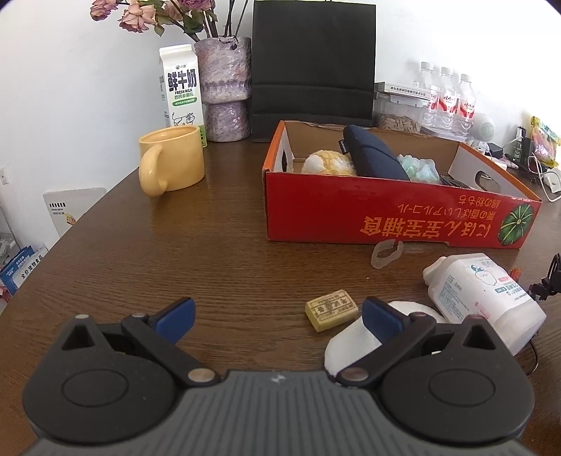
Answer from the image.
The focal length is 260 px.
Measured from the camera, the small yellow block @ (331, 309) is 0.168m away.
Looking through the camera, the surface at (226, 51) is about 0.430m away.
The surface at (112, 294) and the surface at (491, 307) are 0.284m apart.
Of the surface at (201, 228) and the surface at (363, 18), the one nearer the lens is the surface at (201, 228).
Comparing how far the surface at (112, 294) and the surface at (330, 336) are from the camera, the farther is the surface at (112, 294).
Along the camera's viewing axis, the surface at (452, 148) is 0.380m out.
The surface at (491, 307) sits 0.115m from the camera.
